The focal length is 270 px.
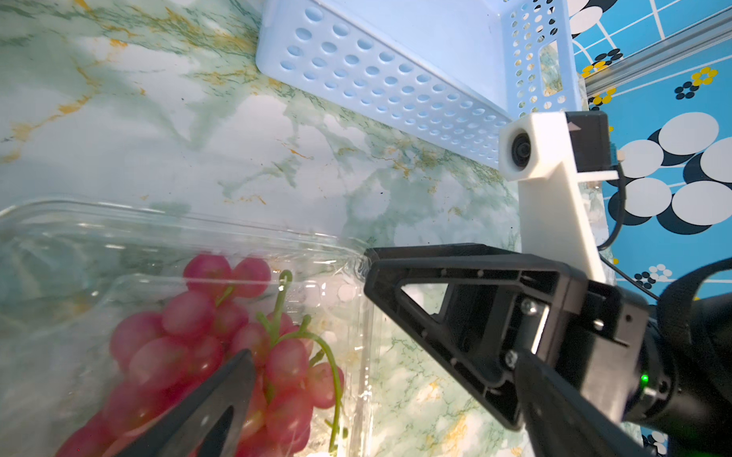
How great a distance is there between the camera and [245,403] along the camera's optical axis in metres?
0.102

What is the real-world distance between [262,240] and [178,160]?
61 mm

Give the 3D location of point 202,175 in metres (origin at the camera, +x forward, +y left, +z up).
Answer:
(0.158, 0.094, 0.030)

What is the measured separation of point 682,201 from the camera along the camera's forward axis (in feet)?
1.618

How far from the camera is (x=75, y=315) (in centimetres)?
12.8

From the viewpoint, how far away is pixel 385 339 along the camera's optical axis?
0.702ft

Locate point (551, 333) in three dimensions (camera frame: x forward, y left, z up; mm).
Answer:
(106, -75, -39)

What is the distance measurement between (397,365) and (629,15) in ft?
2.291

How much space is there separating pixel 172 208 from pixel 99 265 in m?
0.038

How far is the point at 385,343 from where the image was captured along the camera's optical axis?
0.214 meters

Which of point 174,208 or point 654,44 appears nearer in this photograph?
point 174,208

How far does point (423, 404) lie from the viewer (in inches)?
8.94

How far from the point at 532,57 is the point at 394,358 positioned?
1.267ft

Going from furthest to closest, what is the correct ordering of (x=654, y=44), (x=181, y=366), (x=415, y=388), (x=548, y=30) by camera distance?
(x=654, y=44)
(x=548, y=30)
(x=415, y=388)
(x=181, y=366)

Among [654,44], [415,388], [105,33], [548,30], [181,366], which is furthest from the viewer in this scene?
[654,44]

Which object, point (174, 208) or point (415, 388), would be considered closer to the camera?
point (174, 208)

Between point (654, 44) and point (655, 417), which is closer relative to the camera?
point (655, 417)

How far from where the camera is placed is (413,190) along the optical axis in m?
0.245

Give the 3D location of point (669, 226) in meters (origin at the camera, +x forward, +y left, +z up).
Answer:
(0.508, -0.611, 0.003)

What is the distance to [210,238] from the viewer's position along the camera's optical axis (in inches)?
6.20

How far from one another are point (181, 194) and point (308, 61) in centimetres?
10.3

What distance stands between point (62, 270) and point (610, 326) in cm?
23.1

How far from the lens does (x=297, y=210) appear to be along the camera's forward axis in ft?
0.609
